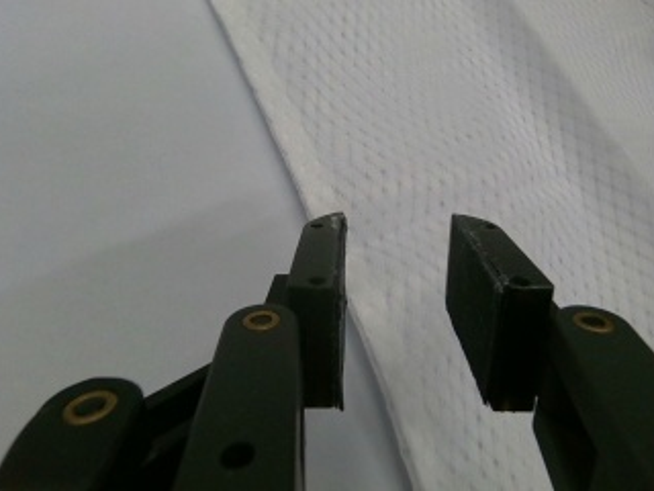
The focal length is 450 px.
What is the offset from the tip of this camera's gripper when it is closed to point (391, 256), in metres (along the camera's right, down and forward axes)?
(0.006, 0.002, 0.045)

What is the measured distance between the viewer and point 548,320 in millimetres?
75

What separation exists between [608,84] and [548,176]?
0.084 metres

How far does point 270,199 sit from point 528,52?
15.8 cm

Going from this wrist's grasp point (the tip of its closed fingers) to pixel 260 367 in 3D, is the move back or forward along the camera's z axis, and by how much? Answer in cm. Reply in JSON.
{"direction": "back", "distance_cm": 4.8}

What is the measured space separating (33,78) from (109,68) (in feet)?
0.073

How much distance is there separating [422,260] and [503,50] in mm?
125

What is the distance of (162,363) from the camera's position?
126 millimetres

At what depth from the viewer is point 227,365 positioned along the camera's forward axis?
0.064 metres

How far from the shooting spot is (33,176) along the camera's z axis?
0.447 feet

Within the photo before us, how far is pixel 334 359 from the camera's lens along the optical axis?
8.0cm

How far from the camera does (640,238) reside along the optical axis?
0.191 metres

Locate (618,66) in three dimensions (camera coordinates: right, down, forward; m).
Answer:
(0.161, -0.099, 0.234)

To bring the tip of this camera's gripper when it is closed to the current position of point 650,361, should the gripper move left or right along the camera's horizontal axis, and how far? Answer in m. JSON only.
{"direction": "right", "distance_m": 0.031}

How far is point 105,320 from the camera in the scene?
0.416 ft

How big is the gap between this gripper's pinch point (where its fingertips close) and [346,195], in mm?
54

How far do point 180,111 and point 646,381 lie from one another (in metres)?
0.150

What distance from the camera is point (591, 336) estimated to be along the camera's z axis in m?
0.067

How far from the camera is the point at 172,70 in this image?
0.526 ft

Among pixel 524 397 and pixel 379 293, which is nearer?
pixel 524 397

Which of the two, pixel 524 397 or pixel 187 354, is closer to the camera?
pixel 524 397

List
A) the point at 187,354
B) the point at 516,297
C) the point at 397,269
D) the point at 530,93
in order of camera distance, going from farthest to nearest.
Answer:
the point at 530,93 → the point at 397,269 → the point at 187,354 → the point at 516,297

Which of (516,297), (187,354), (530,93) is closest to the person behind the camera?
(516,297)

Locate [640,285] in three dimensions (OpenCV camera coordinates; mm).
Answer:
(135, 17, 182)

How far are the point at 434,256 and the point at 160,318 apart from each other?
0.093 metres

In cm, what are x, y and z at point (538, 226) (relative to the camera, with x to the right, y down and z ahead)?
(8.7, -0.8, 17.8)

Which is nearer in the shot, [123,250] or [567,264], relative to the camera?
[123,250]
